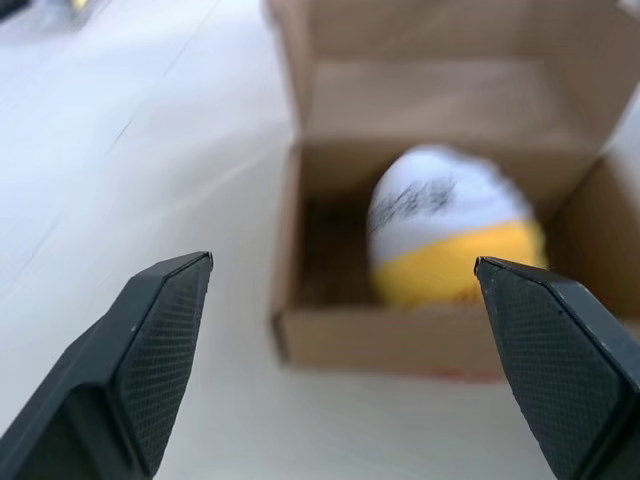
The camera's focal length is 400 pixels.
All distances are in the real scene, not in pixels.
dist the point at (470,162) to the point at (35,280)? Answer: approx 24.8 cm
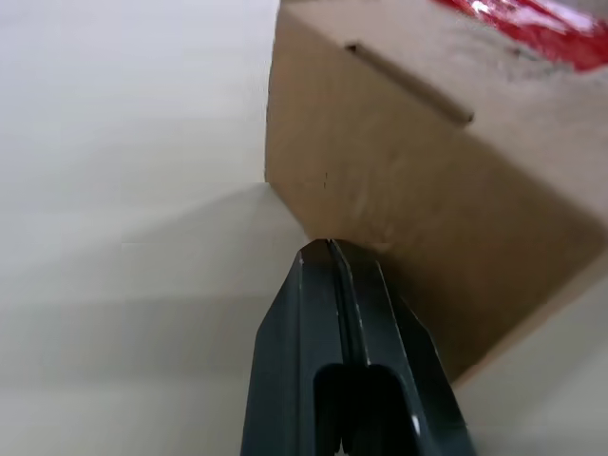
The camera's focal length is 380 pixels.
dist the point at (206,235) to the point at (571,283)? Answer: approx 9.2 cm
